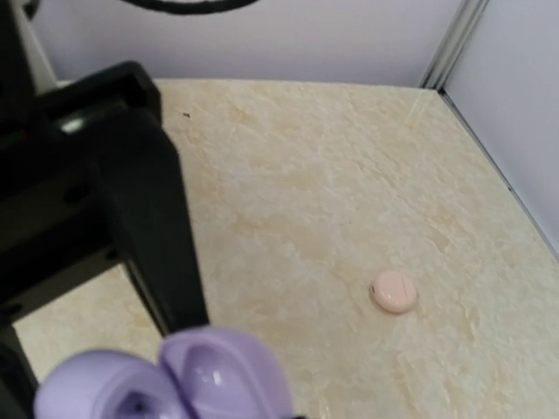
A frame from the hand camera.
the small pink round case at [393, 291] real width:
5.2 centimeters
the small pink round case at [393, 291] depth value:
46.3 centimeters
